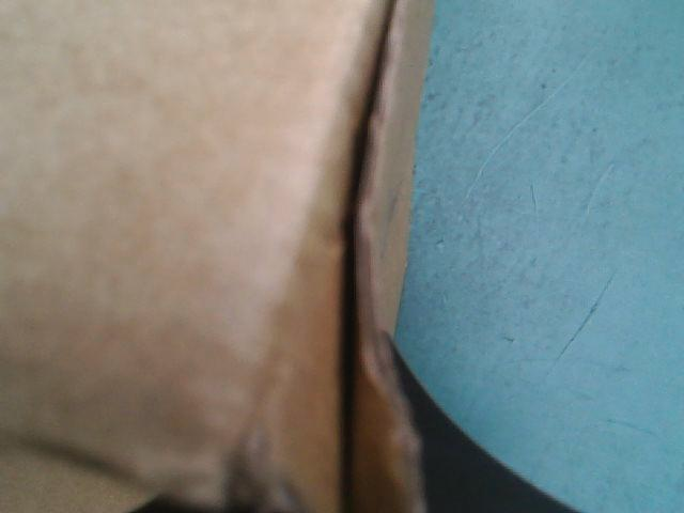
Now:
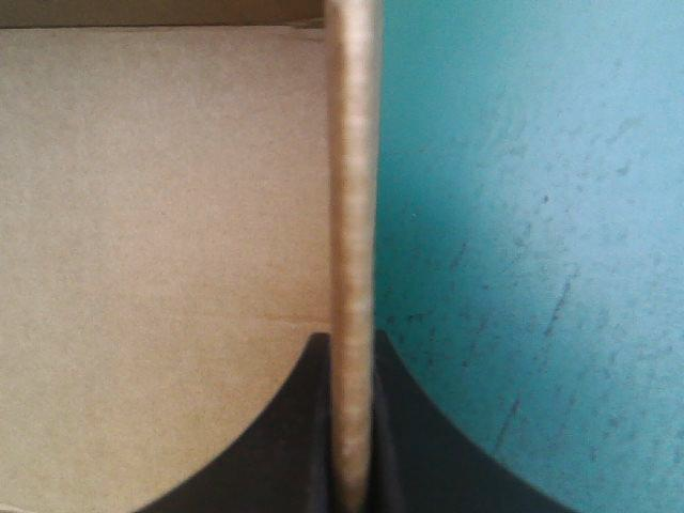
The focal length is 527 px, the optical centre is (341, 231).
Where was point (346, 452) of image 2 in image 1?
moved
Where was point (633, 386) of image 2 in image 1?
[453, 65]
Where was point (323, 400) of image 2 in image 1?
on the gripper
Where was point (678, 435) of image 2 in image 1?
[482, 100]
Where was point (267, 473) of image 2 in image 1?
on the gripper
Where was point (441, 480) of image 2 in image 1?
on the gripper
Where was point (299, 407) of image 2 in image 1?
on the gripper
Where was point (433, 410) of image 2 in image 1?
on the gripper
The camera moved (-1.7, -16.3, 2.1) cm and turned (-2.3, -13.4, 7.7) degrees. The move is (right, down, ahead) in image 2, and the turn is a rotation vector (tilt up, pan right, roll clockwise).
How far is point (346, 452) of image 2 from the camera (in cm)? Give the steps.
Match in image 1: it moved, so can't triangulate
Depth by eye: about 8.3 cm
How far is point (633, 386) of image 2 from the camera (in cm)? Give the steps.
Match in image 1: (453, 65)
Lens distortion: small
With the camera's turn undone = (453, 65) rotated by (2.3, 13.4, -7.7) degrees = (566, 4)
Disparity in y = 4 - 386 = -382 px
Pixels from centre = 4 - 231 = -227 px
Depth = (focal length * move down - pixels from centre * move ahead) / disparity = (527 * (-16.3) - (-227) * 2.1) / (-382) = (-8590.1 - (-476.7)) / (-382) = -8113.4 / (-382) = 21.2 cm
